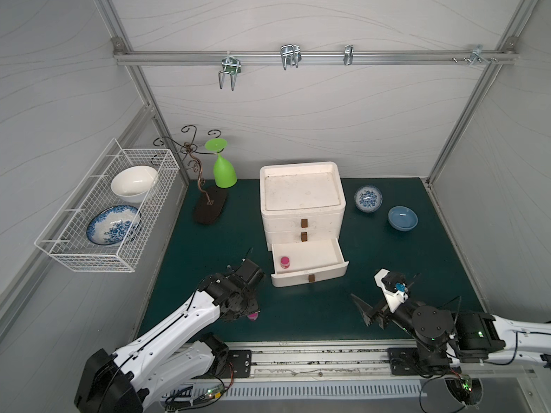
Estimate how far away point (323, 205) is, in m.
0.826
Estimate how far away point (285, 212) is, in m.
0.804
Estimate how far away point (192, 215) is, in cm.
108.7
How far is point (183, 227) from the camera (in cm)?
106.8
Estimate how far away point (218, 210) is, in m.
1.101
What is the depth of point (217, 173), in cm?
93.7
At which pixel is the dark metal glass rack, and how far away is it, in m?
(205, 211), 1.101 m
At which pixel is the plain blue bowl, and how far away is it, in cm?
(404, 218), 107.6 cm
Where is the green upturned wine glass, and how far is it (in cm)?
(224, 175), 94.5 cm
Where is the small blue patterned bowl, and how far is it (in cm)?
(368, 199), 114.3 cm
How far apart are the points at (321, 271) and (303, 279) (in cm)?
6.9
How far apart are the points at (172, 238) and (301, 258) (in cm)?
52.9
